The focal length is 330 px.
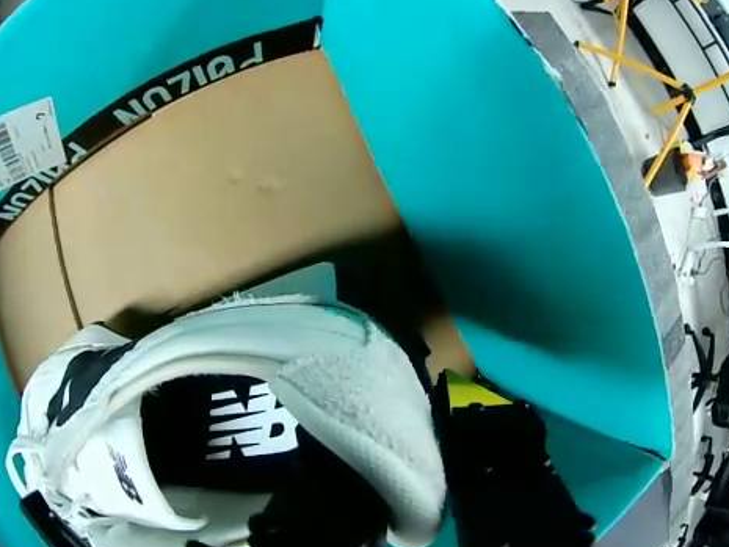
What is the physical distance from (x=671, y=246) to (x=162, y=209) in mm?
2066

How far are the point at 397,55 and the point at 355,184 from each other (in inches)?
3.70

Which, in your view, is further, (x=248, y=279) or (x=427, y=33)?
(x=248, y=279)

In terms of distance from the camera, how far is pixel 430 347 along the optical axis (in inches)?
8.12

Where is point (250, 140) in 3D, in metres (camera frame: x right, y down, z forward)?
(-0.078, -0.085, 0.196)

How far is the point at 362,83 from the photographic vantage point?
16.7 cm

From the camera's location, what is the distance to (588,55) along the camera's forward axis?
1.181 m

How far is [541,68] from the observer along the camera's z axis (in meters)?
0.062

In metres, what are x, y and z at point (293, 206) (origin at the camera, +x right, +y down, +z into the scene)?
(-0.045, -0.041, 0.199)

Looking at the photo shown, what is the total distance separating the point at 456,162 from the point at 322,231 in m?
0.103

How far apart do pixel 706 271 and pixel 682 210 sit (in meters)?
0.520

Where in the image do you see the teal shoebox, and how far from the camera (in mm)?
(478, 163), 108 mm

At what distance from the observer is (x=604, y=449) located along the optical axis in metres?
0.092

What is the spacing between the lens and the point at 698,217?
4.186 ft

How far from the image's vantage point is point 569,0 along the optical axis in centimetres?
121.4

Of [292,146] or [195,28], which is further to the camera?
[292,146]

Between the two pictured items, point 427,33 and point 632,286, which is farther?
point 427,33

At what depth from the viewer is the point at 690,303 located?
1237mm

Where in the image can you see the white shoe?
[213, 412]
